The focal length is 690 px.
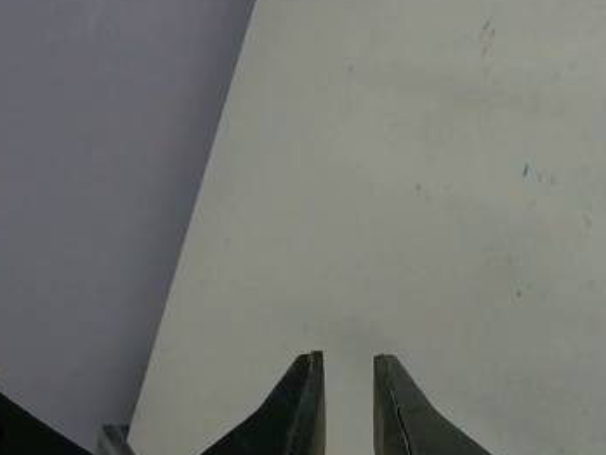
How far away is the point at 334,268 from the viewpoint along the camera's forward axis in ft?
1.50

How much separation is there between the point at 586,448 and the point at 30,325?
51.6 centimetres

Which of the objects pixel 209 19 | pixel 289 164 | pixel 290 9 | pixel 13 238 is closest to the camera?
pixel 289 164

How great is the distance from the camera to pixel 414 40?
437 millimetres

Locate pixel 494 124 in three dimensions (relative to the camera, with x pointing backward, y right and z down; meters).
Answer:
(-0.368, 0.104, -0.056)

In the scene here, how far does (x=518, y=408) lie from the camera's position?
0.32 metres

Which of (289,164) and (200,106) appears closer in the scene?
(289,164)

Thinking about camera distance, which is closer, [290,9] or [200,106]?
[290,9]

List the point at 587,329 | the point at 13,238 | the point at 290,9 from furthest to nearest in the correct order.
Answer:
the point at 13,238 → the point at 290,9 → the point at 587,329

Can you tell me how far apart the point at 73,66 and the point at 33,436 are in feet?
1.69

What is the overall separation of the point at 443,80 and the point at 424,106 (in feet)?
0.06

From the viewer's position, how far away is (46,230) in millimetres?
630

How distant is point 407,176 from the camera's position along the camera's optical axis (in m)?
0.42

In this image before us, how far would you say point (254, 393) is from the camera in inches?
19.94

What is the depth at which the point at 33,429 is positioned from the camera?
0.15 meters

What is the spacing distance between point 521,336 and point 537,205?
6.5cm

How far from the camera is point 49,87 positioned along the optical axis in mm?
604

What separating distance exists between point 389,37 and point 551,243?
201 mm

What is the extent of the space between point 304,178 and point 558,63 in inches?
8.44

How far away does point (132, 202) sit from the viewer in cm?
66.3

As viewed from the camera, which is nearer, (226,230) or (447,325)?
(447,325)

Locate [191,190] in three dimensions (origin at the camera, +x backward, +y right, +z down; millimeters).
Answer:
(-689, -109, -36)

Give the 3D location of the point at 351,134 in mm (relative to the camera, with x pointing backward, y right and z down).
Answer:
(-473, 34, -63)
